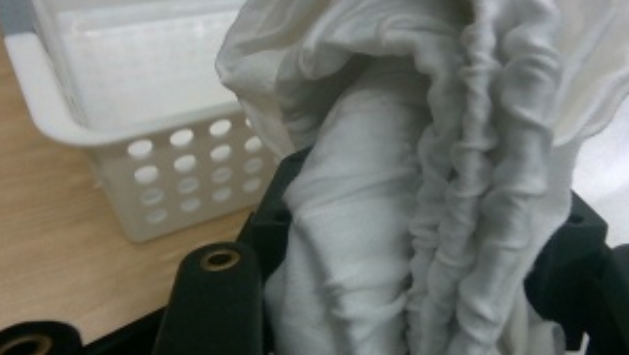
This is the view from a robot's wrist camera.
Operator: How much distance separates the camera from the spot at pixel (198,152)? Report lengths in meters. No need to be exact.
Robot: The distance between the lens and the spot at pixel (198,152) is 0.19 m.
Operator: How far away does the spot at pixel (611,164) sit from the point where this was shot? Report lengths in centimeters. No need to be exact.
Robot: The spot at pixel (611,164) is at a depth of 11 cm.
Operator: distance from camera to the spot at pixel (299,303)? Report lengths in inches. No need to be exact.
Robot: The estimated depth of the spot at pixel (299,303) from the camera is 3 in.
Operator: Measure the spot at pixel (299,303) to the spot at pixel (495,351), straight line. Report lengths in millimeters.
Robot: The segment joining the spot at pixel (299,303) and the spot at pixel (495,351) has a length of 31 mm.
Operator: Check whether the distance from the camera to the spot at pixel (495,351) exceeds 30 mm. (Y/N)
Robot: Y
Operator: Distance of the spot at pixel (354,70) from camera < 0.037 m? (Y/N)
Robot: N
